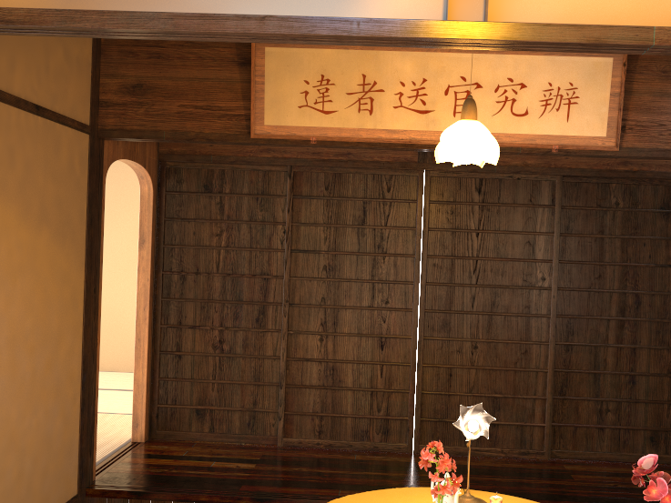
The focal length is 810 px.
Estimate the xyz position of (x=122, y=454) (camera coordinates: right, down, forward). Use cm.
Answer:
(-141, 135, 541)

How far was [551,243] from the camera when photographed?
18.4ft

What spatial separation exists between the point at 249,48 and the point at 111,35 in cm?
235

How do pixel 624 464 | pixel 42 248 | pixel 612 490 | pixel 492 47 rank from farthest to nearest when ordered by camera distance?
1. pixel 624 464
2. pixel 612 490
3. pixel 42 248
4. pixel 492 47

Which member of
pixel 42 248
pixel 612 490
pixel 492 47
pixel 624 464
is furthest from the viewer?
pixel 624 464

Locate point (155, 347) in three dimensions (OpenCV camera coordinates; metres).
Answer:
(-1.29, 0.69, 5.85)

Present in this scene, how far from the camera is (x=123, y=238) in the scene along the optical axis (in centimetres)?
880

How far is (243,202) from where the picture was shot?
5820mm

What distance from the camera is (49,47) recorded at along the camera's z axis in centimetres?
400

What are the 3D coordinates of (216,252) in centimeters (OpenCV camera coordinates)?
(-85, 1, 584)

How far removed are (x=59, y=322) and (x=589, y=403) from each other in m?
3.58

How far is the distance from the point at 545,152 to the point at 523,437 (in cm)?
221

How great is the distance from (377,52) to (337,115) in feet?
1.34

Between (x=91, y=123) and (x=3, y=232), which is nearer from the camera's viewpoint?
(x=3, y=232)

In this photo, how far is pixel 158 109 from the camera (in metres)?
4.62

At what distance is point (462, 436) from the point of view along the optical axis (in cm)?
565

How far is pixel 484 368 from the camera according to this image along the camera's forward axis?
5.62 metres

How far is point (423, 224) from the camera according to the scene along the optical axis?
565cm

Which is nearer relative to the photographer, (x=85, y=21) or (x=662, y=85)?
(x=85, y=21)

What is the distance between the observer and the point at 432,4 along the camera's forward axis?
2.25 metres

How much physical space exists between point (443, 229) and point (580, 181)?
1.02 meters

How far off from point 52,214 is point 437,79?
2137mm

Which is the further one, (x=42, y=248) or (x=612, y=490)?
(x=612, y=490)
